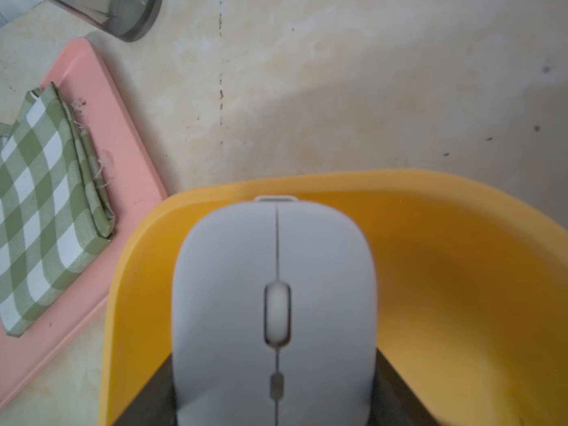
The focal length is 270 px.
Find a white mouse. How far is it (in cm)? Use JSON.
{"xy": [276, 288], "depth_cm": 7.0}
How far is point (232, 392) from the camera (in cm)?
6.9
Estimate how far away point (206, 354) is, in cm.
7.0
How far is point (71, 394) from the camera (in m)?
0.220
